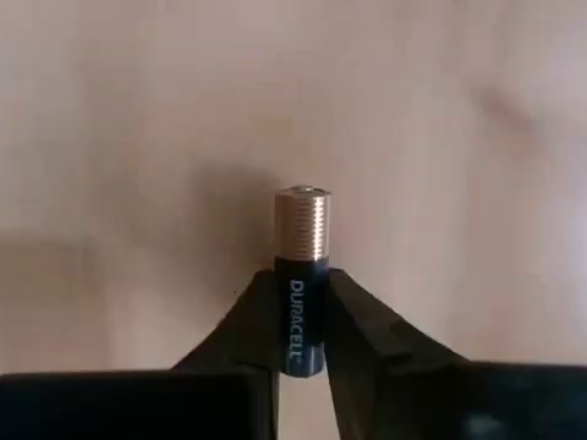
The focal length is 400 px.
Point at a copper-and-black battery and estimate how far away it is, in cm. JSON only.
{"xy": [300, 201], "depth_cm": 8.9}
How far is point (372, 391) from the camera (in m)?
0.06
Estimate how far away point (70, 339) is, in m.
0.11
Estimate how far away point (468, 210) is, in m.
0.11
